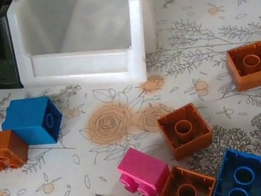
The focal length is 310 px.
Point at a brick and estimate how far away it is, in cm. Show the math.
Position in the image: (142, 172)
Edge pixels: (119, 163), (163, 185)
Size in the image = √((163 − 119)² + (185 − 163)²) = 49 px
Physical size ≈ 3.5 cm
Depth = focal length × physical size ÷ size in the image = 310 × 3.5 ÷ 49 = 22.1 cm
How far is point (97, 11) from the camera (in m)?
0.37
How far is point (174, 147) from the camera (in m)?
0.24
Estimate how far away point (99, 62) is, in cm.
26.9
